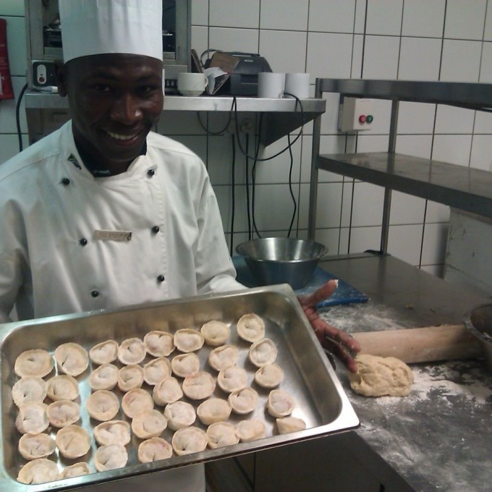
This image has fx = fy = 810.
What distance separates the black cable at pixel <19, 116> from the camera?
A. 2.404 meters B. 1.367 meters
A. 2.404 meters
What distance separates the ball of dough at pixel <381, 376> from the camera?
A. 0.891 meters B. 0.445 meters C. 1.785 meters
C. 1.785 meters
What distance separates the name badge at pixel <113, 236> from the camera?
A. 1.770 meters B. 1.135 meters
A. 1.770 meters
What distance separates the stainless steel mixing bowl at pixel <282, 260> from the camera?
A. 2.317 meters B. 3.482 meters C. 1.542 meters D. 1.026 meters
A. 2.317 meters
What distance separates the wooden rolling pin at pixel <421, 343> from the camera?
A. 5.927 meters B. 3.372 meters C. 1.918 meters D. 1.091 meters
C. 1.918 meters
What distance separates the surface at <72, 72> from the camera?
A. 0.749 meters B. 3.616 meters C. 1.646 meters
C. 1.646 meters
